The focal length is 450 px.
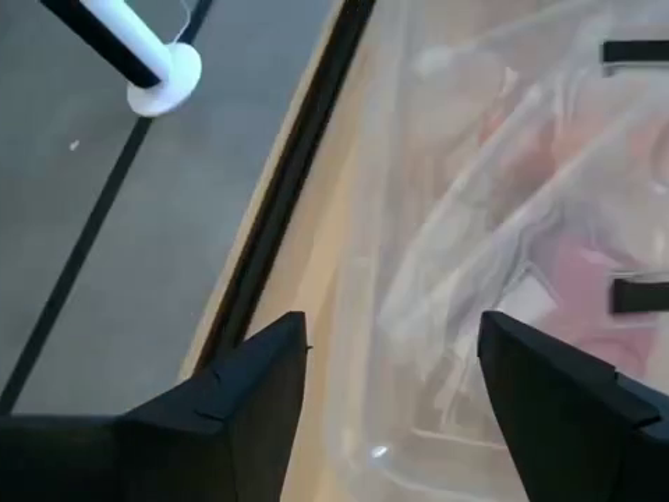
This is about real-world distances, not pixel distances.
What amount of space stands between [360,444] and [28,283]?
1561 millimetres

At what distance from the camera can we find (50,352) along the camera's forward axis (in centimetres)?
136.4

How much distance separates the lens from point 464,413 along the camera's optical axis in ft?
0.94

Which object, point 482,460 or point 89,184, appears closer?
point 482,460

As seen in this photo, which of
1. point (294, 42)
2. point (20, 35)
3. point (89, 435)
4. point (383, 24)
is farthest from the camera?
point (20, 35)

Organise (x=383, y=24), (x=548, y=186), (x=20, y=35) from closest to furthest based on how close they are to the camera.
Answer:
(x=548, y=186)
(x=383, y=24)
(x=20, y=35)

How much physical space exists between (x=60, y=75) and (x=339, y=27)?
1860mm

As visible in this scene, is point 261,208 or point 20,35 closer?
point 261,208

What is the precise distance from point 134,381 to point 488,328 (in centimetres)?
132.2

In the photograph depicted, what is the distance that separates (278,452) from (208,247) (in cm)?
127.9

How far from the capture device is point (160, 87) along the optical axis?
1.59m

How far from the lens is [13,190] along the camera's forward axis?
1.66m

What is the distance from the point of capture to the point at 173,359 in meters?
1.22

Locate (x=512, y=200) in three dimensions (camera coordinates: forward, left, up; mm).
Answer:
(320, -127, 36)

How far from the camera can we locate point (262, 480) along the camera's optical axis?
7.3 centimetres

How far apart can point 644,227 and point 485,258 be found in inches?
3.93

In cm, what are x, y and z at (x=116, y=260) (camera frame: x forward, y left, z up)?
(140.2, 67.6, -2.8)

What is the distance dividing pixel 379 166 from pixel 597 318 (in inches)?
7.43

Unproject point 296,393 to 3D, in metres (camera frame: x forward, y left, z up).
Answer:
(0.093, 0.008, -0.030)

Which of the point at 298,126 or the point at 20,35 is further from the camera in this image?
the point at 20,35

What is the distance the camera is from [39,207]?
1.59m

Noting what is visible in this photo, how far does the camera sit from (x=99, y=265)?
141.5 centimetres

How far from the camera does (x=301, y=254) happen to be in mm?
361
